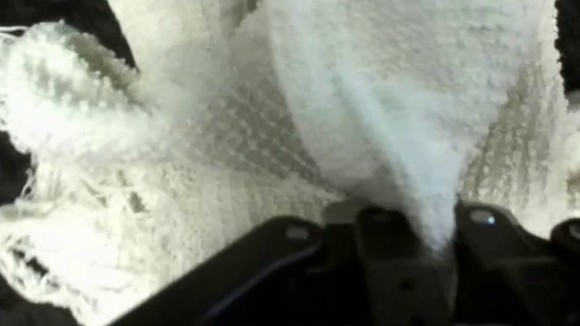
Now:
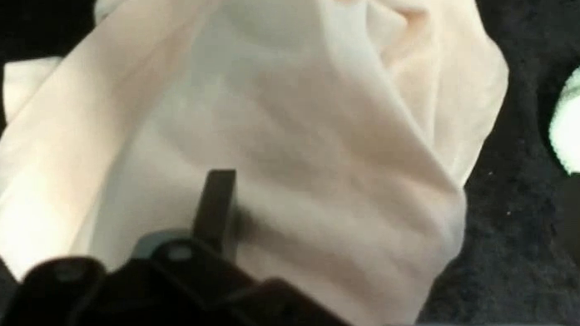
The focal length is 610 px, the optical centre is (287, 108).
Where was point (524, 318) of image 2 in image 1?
out of view
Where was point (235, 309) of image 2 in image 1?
on the gripper
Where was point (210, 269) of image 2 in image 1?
on the gripper
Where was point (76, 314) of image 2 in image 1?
on the gripper
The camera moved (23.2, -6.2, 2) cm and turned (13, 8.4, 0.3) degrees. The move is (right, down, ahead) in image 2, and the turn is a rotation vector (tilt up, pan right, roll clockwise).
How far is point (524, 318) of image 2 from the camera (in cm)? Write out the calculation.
In image 1: out of view, so can't triangulate
Depth ≈ 26.6 cm
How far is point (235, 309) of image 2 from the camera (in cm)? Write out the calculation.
In image 1: it moves with the camera, so can't triangulate
Depth ≈ 9.0 cm
